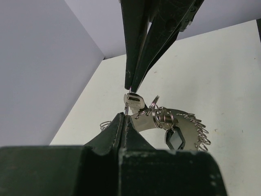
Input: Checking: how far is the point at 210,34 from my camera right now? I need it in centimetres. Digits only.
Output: 58.5
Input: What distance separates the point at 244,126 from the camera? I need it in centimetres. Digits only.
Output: 33.3
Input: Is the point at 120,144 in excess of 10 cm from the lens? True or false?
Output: False.
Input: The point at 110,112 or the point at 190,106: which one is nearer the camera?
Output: point at 190,106
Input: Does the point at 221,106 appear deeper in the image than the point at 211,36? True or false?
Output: False.
